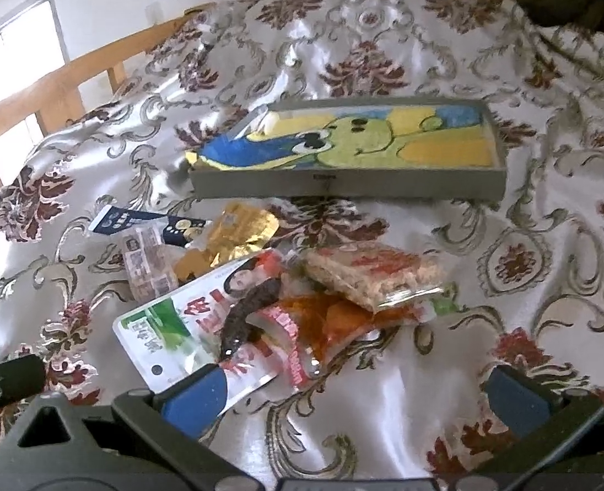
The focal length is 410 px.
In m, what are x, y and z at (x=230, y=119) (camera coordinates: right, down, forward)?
(-0.123, -0.211, 0.660)

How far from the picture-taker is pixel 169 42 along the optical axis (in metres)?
0.95

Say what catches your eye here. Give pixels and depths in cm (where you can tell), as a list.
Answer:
- shallow grey tray (346, 184): 40.8 cm
- gold foil packet (237, 230): 36.5 cm
- dark blue packet (131, 220)
- clear-wrapped cracker bar (380, 272)
- long clear biscuit pack (149, 265)
- white-and-green pouch (176, 321): 27.7 cm

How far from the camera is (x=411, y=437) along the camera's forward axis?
0.21 metres

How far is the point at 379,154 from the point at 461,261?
21.1 centimetres

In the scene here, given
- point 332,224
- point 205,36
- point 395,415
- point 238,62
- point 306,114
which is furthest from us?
point 205,36

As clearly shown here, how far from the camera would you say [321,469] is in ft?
0.67

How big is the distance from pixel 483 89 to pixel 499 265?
452mm

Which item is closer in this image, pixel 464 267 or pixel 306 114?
pixel 464 267

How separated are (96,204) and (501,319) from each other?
0.43m

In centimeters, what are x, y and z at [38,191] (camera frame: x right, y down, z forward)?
(-33.9, -7.3, 44.1)

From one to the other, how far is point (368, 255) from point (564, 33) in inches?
27.76

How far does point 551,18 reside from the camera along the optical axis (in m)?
0.71

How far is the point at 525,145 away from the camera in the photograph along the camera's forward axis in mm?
439

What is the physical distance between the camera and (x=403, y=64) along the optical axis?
717 mm

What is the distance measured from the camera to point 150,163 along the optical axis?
493 millimetres

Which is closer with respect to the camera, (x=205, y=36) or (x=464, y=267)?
(x=464, y=267)

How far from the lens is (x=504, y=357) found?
0.22 m
